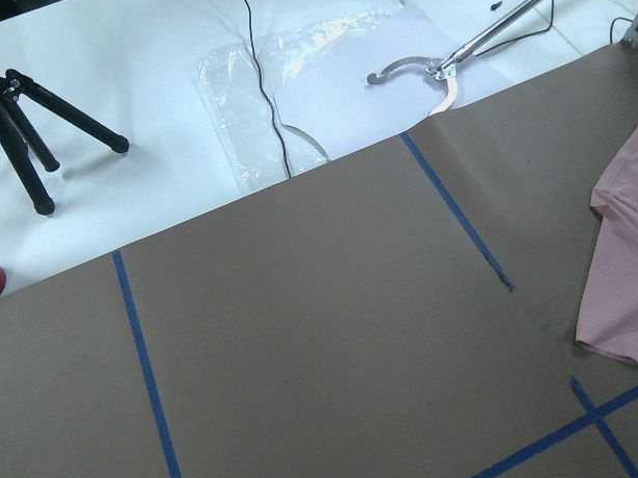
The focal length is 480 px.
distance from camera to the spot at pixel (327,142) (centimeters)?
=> I'd estimate 79 centimeters.
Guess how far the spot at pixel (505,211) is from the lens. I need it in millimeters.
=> Close to 589 millimeters.
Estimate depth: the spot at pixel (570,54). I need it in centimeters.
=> That's 85 centimeters.
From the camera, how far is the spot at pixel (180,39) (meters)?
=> The depth is 0.93 meters.
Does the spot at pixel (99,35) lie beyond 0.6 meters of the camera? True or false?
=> true
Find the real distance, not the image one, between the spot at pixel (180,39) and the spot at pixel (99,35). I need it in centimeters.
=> The distance is about 17 centimeters.
